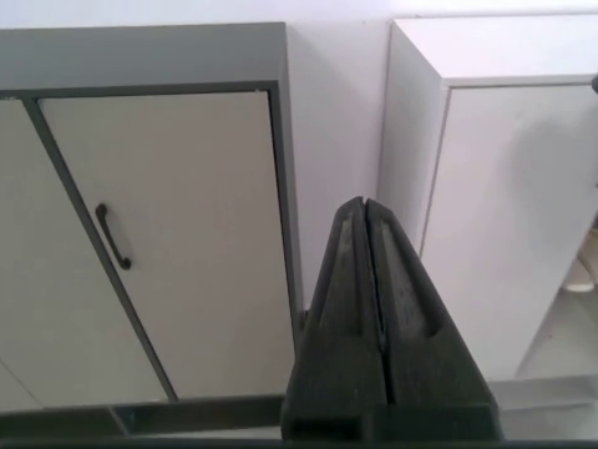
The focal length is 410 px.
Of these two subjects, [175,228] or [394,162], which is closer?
[175,228]

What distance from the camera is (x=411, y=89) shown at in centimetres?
52.9

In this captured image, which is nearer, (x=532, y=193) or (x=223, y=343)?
(x=532, y=193)

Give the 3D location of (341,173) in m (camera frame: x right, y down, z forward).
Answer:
(0.082, -0.096, 0.788)

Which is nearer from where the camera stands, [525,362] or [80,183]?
[80,183]

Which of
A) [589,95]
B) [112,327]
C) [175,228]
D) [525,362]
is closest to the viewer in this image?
[589,95]

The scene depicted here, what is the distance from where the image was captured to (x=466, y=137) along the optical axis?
1.453 feet

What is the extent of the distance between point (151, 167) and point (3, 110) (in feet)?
0.48

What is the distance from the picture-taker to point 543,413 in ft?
2.86

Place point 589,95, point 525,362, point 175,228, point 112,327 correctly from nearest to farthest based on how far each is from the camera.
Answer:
point 589,95, point 175,228, point 112,327, point 525,362

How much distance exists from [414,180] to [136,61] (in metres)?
0.36

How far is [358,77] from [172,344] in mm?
526

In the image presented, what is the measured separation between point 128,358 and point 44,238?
0.26 metres

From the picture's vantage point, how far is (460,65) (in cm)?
43.2

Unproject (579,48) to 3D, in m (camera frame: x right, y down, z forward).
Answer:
(0.338, -0.213, 0.473)

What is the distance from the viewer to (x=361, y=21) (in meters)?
0.62

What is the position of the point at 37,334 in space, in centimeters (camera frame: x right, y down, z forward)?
(-40.2, 17.1, 66.4)

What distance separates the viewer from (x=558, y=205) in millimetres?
510

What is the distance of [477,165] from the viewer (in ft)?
1.53

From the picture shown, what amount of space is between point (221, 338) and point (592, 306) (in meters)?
0.79

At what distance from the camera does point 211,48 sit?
0.50 metres

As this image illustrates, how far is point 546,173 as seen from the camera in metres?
0.48

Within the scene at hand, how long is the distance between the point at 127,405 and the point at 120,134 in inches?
23.00
